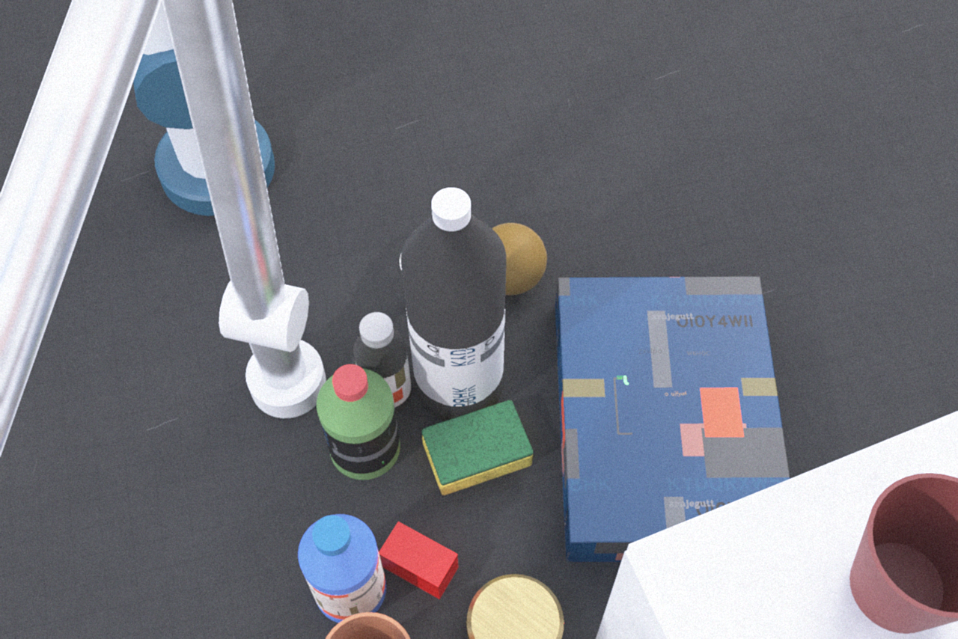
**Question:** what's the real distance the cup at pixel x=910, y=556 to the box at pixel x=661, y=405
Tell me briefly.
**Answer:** They're about 13.9 in apart.

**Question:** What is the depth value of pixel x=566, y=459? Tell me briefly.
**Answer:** I'd estimate 41.3 in.

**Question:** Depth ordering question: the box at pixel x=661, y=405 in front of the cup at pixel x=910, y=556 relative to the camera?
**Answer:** no

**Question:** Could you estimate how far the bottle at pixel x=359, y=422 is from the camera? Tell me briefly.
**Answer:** It's about 39.6 in away.

